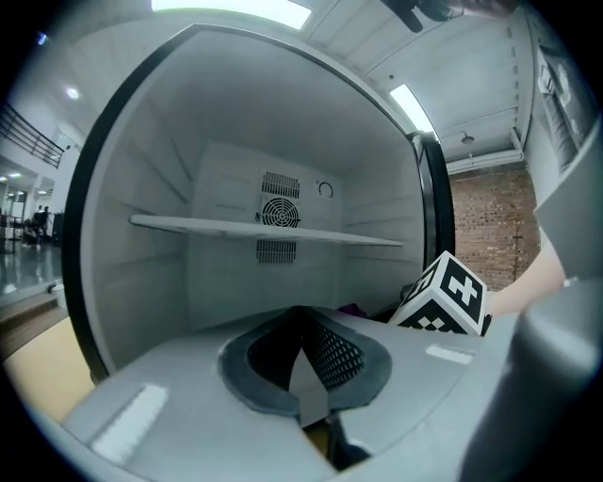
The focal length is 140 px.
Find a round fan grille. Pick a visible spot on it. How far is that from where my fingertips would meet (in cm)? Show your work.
Where the fingertips would meet: pixel (310, 303), depth ≈ 11.0 cm
Round fan grille: pixel (280, 214), depth ≈ 29.3 cm
Ahead = object depth - fingertip depth = 29.3 - 11.0 = 18.3 cm
Right of the fingertips ≈ -5.2 cm
Down from the fingertips ≈ -10.3 cm
Straight-line distance = √(ahead² + right² + down²) = √(18.3² + (-5.2)² + (-10.3)²) = 21.6 cm
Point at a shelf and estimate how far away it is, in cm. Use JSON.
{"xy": [265, 229], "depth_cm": 12.8}
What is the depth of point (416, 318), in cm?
9.7
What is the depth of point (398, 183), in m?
0.24
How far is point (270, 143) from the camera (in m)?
0.25
